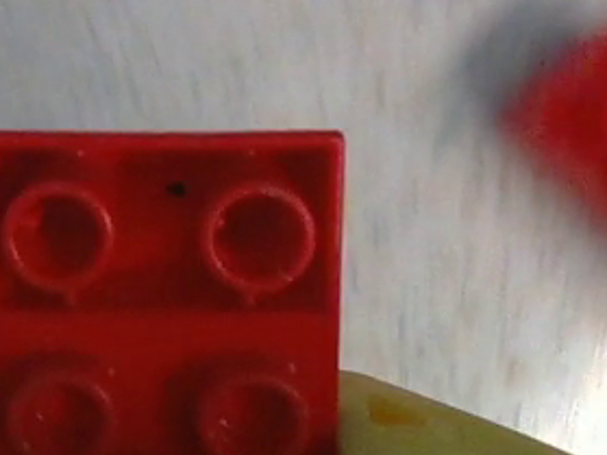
The camera sees the red brick at (x=159, y=329) at a depth of 73 millimetres.
The distance separating point (x=516, y=223) and the red brick at (x=159, y=329) is roughly 126 millimetres.
From where the picture was taken, point (x=516, y=223) is about 186 millimetres away.
Taking depth into account, point (x=329, y=434) and point (x=388, y=406) are 9 millimetres apart.
Between point (x=388, y=406) and point (x=129, y=129), the one that lies farther from the camera is point (x=129, y=129).
Measured from the camera, point (x=159, y=349) is 73 millimetres away.
